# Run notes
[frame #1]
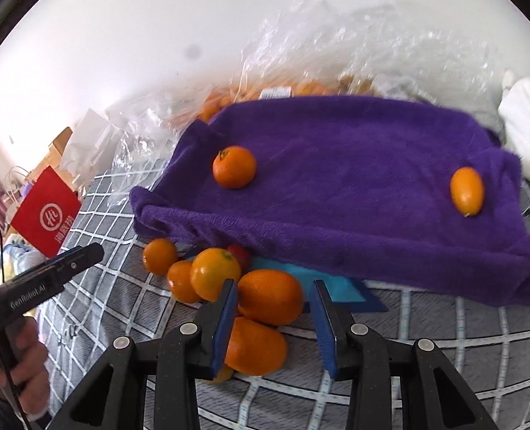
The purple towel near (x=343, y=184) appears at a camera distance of 19.1 cm.
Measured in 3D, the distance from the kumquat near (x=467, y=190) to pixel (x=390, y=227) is 7.5 cm.
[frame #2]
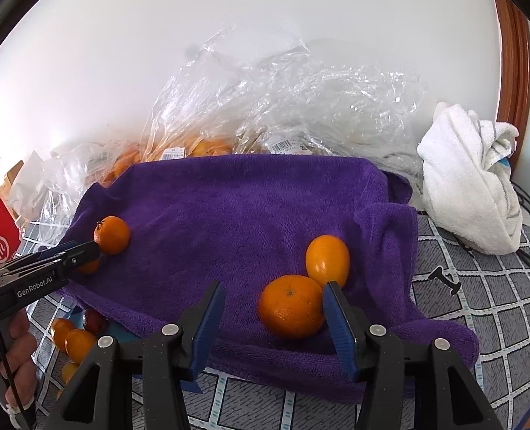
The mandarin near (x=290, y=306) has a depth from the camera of 11.8 cm.
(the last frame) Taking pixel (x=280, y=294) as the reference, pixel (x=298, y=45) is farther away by 16.0 cm.
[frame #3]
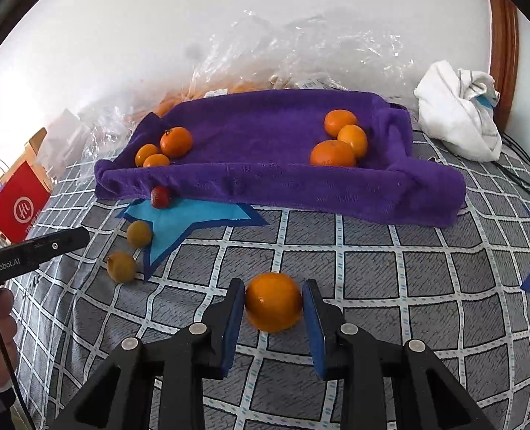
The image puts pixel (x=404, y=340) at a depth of 9.8 cm.
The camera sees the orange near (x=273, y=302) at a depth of 10.4 cm.
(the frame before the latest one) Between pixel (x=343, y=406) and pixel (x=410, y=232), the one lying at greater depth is pixel (x=410, y=232).
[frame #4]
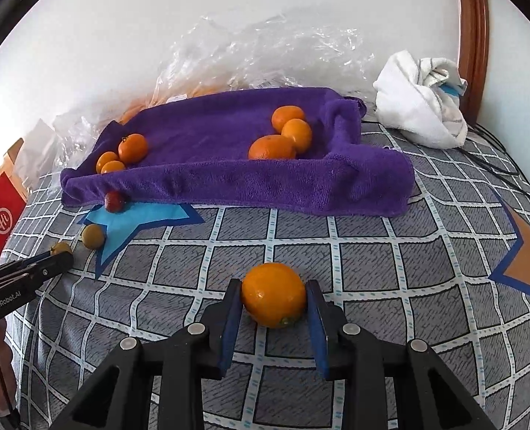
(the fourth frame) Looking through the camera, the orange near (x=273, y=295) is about 10.0 cm away.
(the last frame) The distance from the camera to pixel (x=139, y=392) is 4.7 cm.
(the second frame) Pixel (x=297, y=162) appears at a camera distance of 24.3 cm.
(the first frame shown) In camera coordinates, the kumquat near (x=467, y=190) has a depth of 12.4 cm.
